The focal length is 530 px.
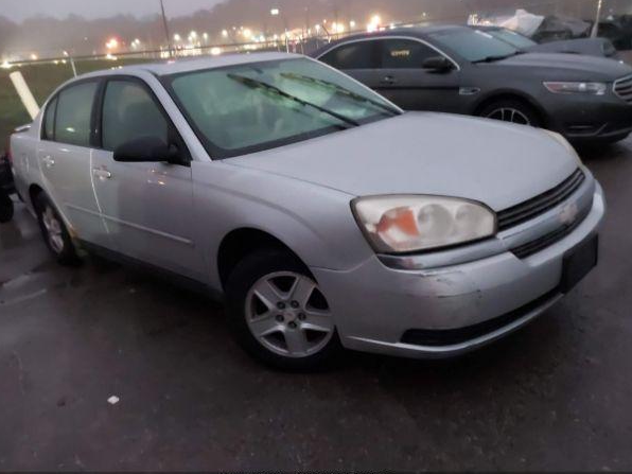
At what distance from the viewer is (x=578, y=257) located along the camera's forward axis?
2388 mm

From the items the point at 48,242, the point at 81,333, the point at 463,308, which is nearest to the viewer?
the point at 463,308

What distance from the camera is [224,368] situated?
2.82m

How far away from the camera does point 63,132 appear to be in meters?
4.05

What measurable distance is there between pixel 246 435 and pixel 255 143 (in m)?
1.48

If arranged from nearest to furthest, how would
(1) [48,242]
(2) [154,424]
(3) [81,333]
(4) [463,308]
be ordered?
(4) [463,308] → (2) [154,424] → (3) [81,333] → (1) [48,242]

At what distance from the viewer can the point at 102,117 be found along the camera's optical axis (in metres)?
3.56

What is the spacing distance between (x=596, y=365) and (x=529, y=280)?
71 centimetres

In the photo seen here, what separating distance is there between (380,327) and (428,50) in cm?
494

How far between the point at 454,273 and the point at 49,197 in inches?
137

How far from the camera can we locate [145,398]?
104 inches

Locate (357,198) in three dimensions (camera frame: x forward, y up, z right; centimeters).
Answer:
(217, 16, 17)

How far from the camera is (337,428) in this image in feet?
7.52

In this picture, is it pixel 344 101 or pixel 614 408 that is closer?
pixel 614 408

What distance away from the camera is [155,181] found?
2.98m

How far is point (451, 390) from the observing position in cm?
244

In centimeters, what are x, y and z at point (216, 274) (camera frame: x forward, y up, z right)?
(283, -20, -53)

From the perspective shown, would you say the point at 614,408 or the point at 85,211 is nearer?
the point at 614,408

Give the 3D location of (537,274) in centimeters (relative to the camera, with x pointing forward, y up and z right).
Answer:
(218, -15, 90)

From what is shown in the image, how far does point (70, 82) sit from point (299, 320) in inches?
115

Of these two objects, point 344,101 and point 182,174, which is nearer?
point 182,174

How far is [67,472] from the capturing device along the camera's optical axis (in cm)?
222

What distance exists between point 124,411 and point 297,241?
3.94ft
